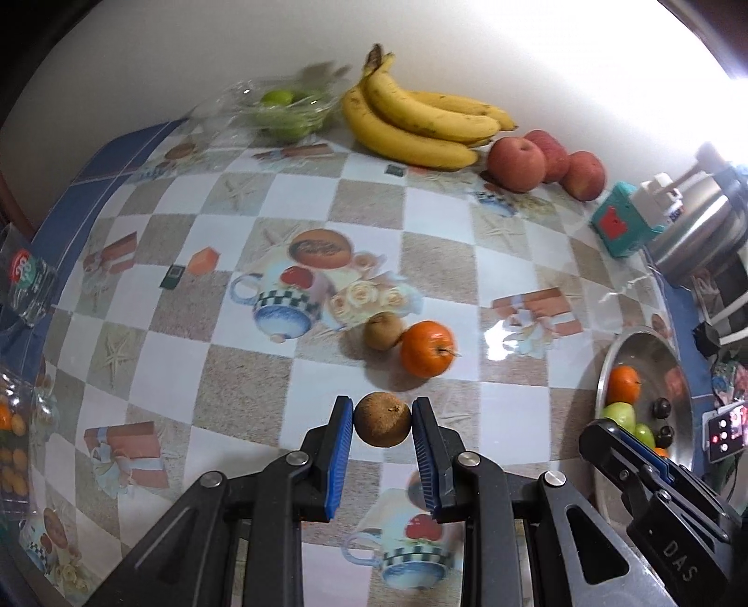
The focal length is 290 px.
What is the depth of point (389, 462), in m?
0.171
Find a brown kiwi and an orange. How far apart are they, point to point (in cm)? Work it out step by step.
Brown kiwi: pixel (382, 419), depth ≈ 11.5 cm
Orange: pixel (427, 348), depth ≈ 17.3 cm
Difference in the image plane ≈ 3.8 cm
Depth difference = 17.3 - 11.5 = 5.8 cm
Straight-line distance = √(difference in the image plane² + depth difference²) = √(3.8² + 5.8²) = 6.9 cm
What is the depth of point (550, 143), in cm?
27.9
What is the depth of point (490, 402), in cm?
19.5
